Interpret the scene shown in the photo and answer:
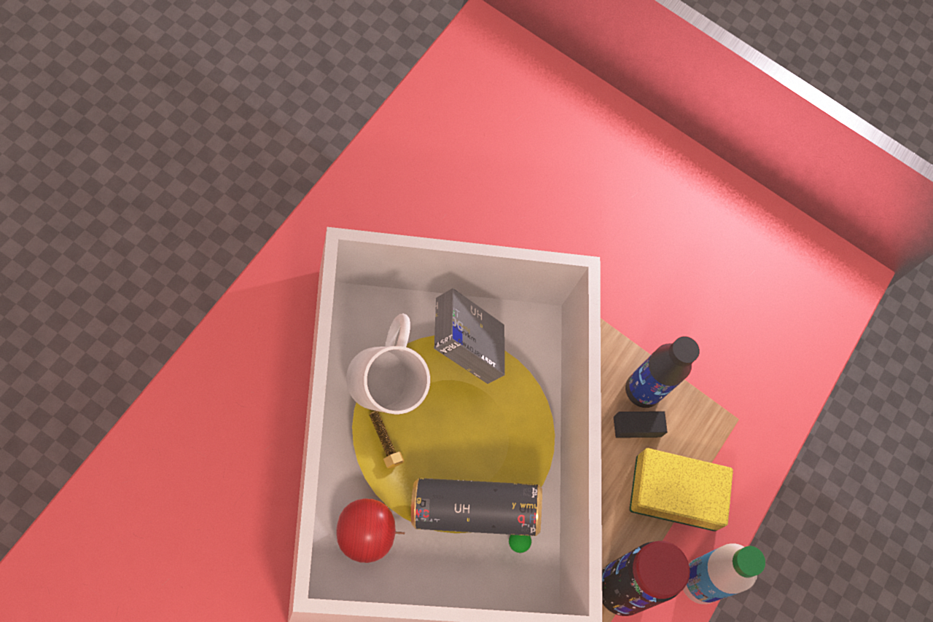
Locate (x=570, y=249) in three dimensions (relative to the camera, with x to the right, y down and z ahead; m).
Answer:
(0.126, -0.075, 1.441)

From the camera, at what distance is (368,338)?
4.424 feet

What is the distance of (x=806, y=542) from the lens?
208.1cm

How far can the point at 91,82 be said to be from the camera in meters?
2.153

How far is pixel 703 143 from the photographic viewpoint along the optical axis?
1.526m

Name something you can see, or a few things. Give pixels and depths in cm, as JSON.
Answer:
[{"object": "can", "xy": [477, 507], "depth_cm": 121.4}, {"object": "sponge", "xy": [681, 489], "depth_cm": 131.7}]

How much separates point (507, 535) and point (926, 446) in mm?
1205

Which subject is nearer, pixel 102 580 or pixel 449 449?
pixel 102 580

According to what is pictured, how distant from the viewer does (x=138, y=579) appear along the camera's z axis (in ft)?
3.981

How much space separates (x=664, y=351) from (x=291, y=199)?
1.038 meters

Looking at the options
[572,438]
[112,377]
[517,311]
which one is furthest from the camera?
[112,377]

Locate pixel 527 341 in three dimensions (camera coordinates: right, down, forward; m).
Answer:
(0.071, 0.035, 1.383)

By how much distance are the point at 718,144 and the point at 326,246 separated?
554 millimetres

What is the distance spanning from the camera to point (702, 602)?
1302 millimetres

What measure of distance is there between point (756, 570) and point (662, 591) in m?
0.103

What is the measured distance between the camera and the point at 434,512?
1.217 meters

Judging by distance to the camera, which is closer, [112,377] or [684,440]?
[684,440]

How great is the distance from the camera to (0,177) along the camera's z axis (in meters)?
2.056
